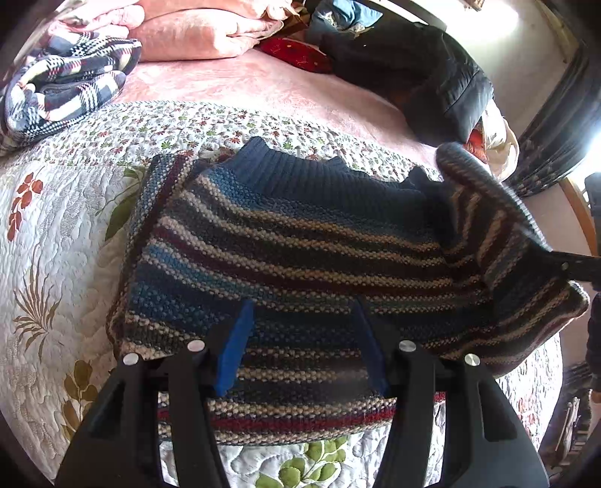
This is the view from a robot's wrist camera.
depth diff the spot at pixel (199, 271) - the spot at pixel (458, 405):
0.098 metres.
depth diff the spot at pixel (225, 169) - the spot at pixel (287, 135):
-0.114 metres.
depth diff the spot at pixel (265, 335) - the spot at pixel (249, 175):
-0.056 metres.
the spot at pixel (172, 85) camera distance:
0.308 metres.
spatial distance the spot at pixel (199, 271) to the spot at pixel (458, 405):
0.160 metres.
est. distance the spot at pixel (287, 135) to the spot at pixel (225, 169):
0.152 metres.
